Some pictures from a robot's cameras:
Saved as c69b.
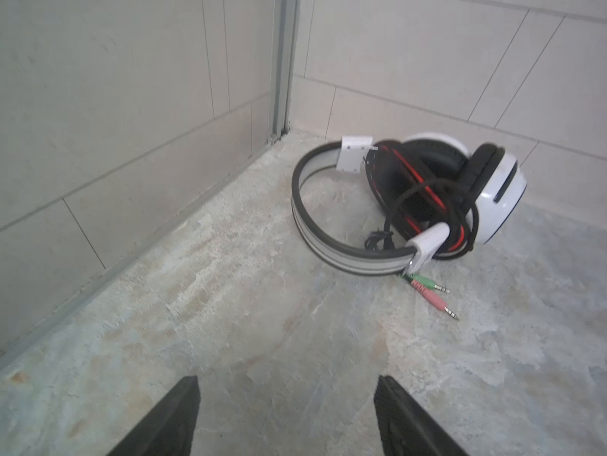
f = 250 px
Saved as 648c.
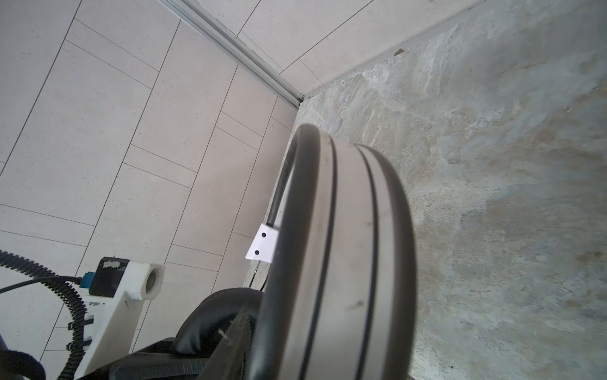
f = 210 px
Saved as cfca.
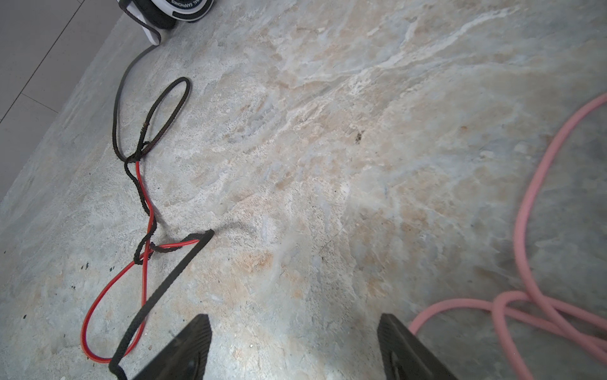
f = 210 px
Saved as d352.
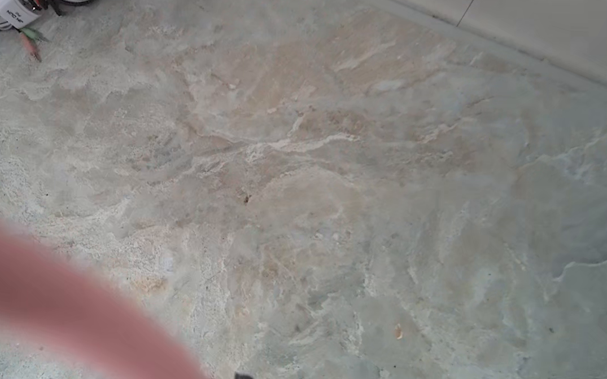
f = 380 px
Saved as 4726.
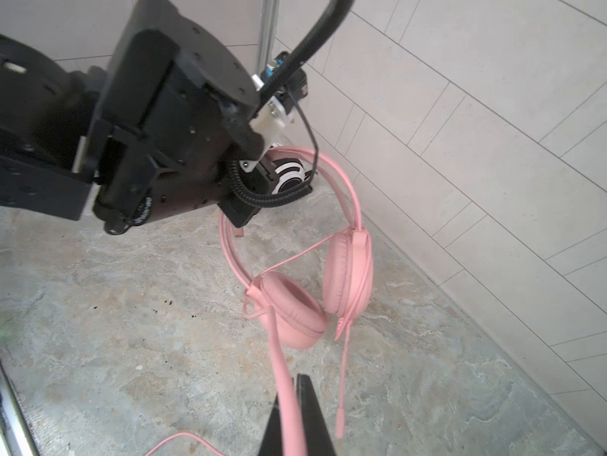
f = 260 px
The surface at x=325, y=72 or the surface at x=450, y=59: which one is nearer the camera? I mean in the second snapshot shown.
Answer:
The surface at x=450, y=59
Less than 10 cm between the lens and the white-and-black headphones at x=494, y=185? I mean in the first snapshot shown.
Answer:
No
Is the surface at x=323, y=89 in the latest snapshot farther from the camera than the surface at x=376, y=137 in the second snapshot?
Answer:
Yes
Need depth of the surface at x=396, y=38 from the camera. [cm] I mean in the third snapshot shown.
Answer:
Roughly 17.8 cm
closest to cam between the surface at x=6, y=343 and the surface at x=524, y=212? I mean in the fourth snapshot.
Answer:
The surface at x=6, y=343
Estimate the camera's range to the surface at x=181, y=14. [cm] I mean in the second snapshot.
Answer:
Roughly 44.0 cm
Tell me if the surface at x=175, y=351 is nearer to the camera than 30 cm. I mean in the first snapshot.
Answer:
Yes
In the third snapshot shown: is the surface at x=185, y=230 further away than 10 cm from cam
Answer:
Yes
